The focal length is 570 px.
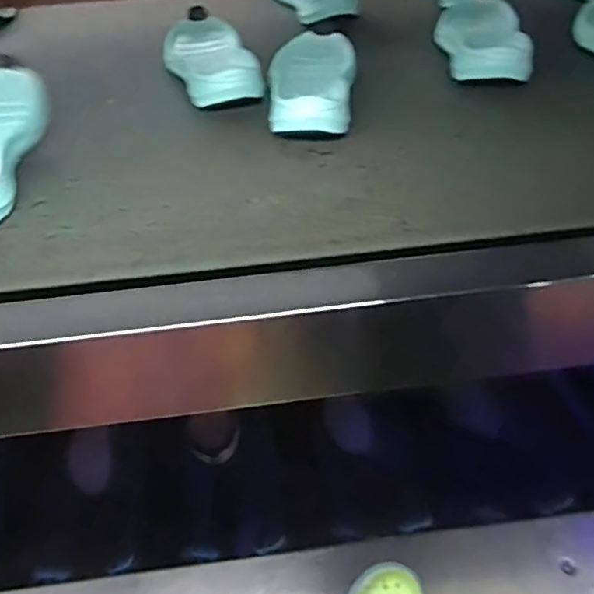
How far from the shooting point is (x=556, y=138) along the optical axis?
541 millimetres

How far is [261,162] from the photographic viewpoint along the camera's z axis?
510 mm

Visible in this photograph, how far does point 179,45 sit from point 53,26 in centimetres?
24.0

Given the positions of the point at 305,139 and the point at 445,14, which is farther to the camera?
the point at 445,14

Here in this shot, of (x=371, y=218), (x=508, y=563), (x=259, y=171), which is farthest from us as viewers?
(x=508, y=563)

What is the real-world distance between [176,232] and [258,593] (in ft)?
1.441

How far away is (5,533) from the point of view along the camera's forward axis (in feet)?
2.401

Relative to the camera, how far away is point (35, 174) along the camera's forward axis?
48.4 cm

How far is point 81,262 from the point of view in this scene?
404 mm

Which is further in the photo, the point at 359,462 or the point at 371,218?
the point at 359,462

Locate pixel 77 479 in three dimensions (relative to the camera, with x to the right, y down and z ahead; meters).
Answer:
(-0.310, 0.257, 0.759)

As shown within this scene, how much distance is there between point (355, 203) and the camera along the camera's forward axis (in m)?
0.467

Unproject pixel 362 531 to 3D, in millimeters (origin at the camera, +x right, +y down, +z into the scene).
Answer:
(86, 315, 757)

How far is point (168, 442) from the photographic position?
0.767 meters

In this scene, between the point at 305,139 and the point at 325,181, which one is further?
the point at 305,139

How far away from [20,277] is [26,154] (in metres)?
0.164

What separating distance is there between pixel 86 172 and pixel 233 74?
0.179 m

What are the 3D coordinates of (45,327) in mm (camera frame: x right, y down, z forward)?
(-159, 19, 343)

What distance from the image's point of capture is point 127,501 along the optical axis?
0.755 m

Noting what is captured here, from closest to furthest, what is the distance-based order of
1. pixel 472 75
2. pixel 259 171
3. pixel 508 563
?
pixel 259 171
pixel 472 75
pixel 508 563

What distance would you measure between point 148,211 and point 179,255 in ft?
0.224

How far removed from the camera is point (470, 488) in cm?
77.0

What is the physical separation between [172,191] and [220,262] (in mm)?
103
